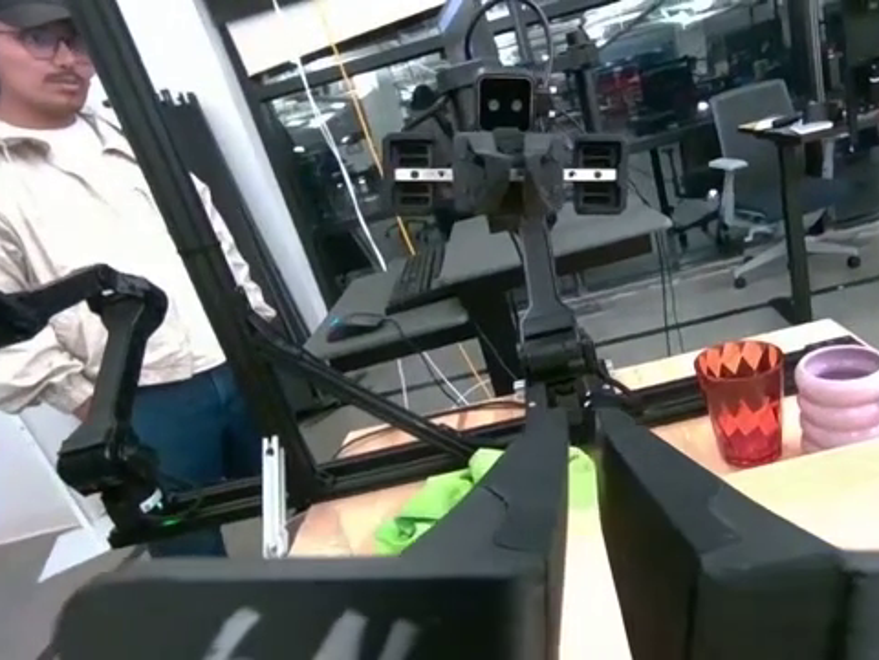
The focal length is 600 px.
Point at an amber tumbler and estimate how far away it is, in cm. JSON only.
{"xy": [740, 365], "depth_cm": 65.5}
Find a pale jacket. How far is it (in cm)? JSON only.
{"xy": [39, 217], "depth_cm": 103.6}
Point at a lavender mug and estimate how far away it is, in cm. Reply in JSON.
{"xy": [850, 385], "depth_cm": 53.6}
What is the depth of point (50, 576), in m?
2.62
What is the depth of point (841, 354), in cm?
59.0
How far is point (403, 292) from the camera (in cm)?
141.5
